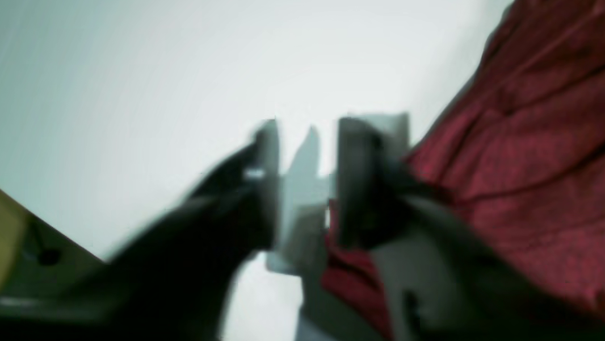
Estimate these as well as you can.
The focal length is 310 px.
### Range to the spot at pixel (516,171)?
129 mm

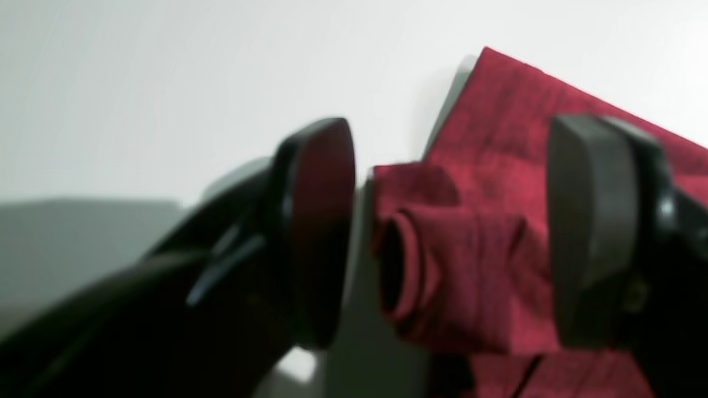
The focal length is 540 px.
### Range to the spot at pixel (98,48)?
183 mm

